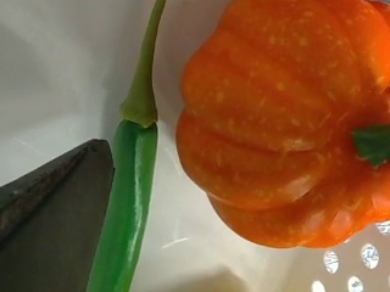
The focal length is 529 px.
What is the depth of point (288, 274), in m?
0.23
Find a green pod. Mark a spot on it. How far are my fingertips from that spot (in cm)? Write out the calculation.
Where the fingertips would meet: pixel (250, 151), depth ≈ 14.9 cm
Green pod: pixel (127, 190), depth ≈ 17.0 cm
Ahead = object depth − fingertip depth = 17.0 − 14.9 = 2.1 cm
Right of the fingertips ≈ -4.0 cm
Down from the fingertips ≈ 1.5 cm
Total distance = √(ahead² + right² + down²) = √(2.1² + (-4.0)² + 1.5²) = 4.8 cm
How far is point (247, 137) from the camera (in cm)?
12.9
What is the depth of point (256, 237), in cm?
13.7
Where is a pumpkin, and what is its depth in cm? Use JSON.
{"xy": [293, 112], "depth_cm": 12.5}
